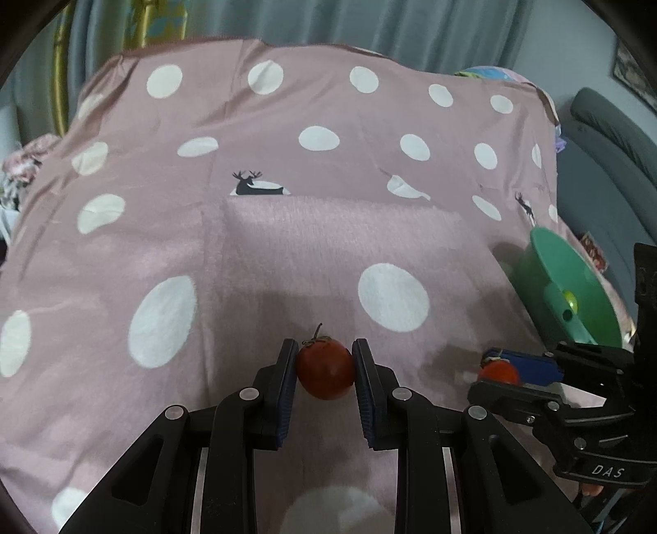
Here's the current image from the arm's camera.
distance from camera to pixel 411,176 (mm)? Reply in plain English.
From the viewpoint of this photo, pixel 411,176 is 381 millimeters away.

How far does pixel 171,407 lie from the point of view of this shot (mm)? Reply in plain English.
The camera sees pixel 171,407 at a depth of 66 millimeters.

Pixel 411,176 and pixel 503,258: distance (mm)? Reply in plain English.
The 3D distance between pixel 411,176 and pixel 503,258 comes to 199 millimeters.

